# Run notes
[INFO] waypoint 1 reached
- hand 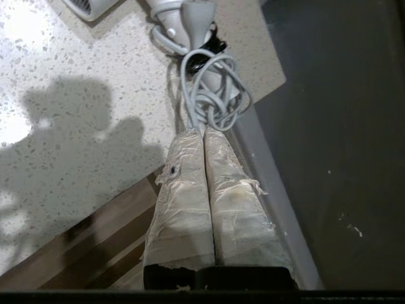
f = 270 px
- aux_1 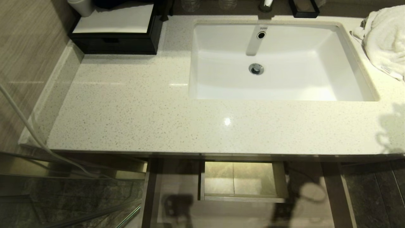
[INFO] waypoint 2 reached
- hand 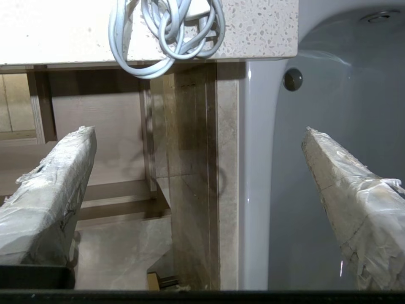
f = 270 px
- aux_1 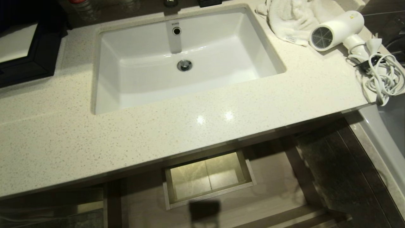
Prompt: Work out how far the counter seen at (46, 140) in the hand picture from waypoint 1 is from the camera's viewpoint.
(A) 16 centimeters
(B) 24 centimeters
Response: B

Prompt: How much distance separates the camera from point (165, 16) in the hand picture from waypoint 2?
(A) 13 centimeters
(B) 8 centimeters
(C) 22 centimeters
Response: C

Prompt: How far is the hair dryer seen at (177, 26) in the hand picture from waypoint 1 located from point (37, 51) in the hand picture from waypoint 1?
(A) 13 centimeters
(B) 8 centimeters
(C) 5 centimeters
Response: A

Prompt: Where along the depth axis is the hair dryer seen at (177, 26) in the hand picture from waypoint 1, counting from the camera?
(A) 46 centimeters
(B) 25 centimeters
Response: B

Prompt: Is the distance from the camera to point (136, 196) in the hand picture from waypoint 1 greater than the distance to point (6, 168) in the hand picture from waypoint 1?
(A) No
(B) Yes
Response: B

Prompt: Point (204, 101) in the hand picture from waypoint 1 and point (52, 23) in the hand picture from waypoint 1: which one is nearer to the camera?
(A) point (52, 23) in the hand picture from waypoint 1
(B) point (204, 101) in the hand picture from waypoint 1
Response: A

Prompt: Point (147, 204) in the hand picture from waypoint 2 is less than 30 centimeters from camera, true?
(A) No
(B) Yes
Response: A

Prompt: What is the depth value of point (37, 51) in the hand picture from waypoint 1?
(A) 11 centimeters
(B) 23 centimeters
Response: B

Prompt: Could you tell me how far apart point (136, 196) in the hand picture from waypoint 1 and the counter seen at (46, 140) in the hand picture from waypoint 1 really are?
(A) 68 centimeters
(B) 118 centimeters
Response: A

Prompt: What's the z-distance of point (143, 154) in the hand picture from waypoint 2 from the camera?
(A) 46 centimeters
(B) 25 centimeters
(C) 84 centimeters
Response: C

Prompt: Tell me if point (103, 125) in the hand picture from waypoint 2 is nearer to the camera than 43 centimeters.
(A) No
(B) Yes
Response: A

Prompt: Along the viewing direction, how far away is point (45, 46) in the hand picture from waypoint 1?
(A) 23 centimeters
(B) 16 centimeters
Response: A

